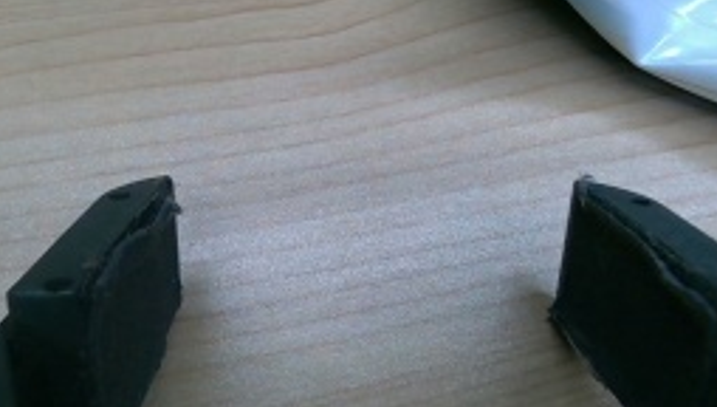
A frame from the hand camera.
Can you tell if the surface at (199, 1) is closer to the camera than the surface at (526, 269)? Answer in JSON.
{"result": false}

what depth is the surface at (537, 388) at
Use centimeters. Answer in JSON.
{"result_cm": 10.3}

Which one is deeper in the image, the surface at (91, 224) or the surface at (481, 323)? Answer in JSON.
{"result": "surface at (481, 323)"}

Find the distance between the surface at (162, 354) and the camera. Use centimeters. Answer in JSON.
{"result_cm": 9.2}

